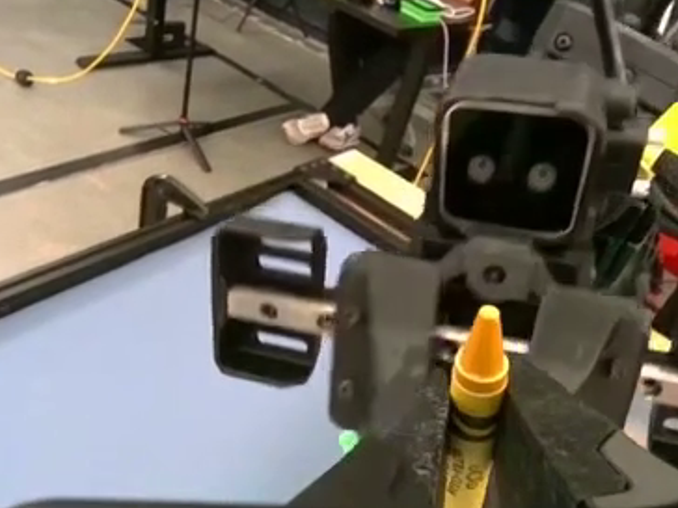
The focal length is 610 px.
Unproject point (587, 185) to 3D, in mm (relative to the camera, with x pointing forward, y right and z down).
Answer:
(178, 76, -21)

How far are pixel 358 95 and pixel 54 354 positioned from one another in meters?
2.071

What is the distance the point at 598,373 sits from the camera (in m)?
0.159

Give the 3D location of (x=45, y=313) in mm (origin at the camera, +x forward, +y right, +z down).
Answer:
(508, -237, 49)

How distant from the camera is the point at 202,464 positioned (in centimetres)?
43.3

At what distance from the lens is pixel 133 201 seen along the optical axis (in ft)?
6.819

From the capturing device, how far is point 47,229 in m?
1.868

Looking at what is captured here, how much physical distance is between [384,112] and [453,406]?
109.27 inches

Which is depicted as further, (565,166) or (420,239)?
(420,239)

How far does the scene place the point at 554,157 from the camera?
0.177 m

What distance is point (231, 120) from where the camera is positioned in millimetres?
2665

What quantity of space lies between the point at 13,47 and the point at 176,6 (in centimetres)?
88.2

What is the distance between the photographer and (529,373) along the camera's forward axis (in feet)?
0.300

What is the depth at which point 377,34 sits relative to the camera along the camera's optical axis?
231.0cm

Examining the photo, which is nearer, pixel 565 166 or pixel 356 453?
pixel 356 453

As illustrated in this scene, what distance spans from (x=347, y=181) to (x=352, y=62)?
1783mm

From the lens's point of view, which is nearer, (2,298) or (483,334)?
(483,334)
